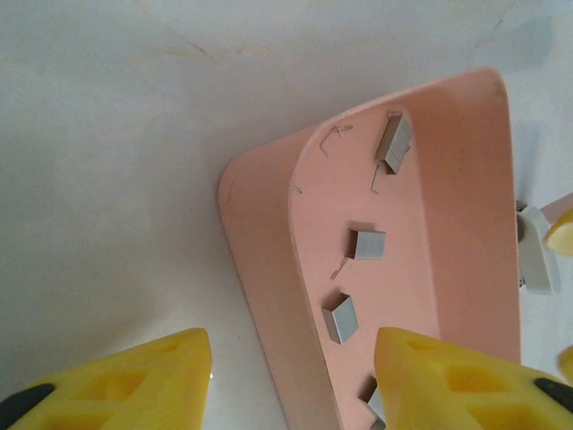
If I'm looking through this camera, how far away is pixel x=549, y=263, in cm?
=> Looks like 23.4 centimetres.
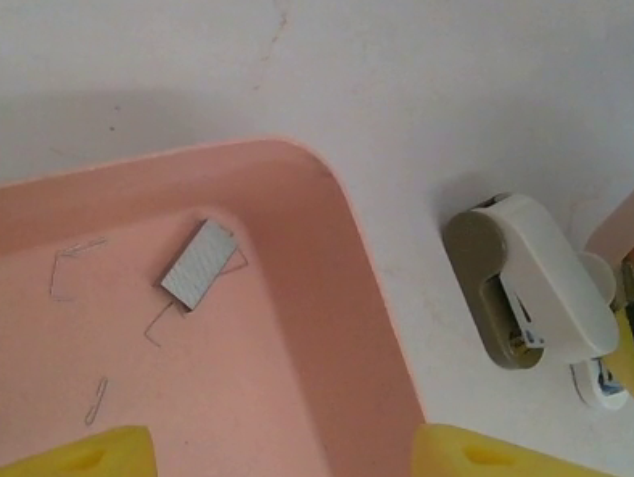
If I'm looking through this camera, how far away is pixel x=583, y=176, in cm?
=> Looks like 31.1 centimetres.
